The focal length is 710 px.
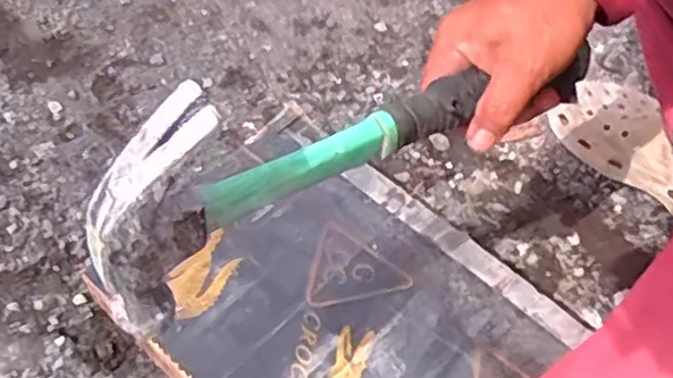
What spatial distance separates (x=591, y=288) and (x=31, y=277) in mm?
515

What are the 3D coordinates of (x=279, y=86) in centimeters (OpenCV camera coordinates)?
(-6.2, -11.2, 77.9)

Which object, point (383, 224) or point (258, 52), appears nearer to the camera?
point (383, 224)

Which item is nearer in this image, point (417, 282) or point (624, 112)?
point (417, 282)

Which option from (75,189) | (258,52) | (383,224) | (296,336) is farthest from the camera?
(258,52)

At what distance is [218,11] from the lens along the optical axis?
837 millimetres

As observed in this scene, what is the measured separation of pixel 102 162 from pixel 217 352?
0.874 feet

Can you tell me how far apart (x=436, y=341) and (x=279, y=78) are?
0.353 meters

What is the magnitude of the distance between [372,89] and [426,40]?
101mm

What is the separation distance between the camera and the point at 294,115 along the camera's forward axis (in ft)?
2.256

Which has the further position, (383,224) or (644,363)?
(383,224)

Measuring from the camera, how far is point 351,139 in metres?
0.365

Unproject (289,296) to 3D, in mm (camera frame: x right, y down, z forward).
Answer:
(-38, 89, 586)

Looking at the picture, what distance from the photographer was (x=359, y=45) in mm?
817

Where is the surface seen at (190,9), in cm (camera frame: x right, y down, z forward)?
(-17.2, -21.1, 83.5)

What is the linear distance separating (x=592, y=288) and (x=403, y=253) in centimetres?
19.1

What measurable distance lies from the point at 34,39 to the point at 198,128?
0.590m

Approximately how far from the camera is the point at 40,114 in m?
0.735

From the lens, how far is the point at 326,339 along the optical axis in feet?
1.858

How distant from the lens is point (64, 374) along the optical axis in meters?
0.596

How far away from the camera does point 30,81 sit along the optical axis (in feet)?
2.482

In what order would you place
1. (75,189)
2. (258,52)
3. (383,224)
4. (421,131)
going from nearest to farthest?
1. (421,131)
2. (383,224)
3. (75,189)
4. (258,52)

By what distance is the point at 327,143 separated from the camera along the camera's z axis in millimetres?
359
